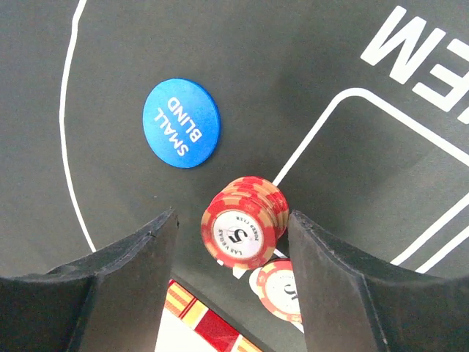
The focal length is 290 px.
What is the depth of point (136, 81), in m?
0.17
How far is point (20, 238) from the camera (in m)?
0.26
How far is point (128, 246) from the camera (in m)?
0.10
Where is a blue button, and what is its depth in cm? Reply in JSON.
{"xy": [181, 116], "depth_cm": 15.8}
